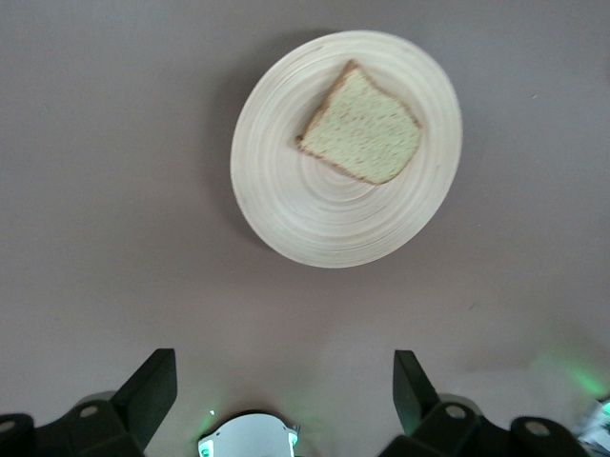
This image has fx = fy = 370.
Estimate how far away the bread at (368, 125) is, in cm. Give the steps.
Physical size ≈ 10.9 cm
Opposite edges: (339, 170), (390, 95)
Size in pixels = sqrt((390 - 339)^2 + (170 - 95)^2) = 91 px
Depth = focal length * physical size / size in pixels = 370 * 10.9 / 91 = 44.3 cm
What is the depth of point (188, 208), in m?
0.485
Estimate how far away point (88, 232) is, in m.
0.467
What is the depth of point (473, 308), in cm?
70.8
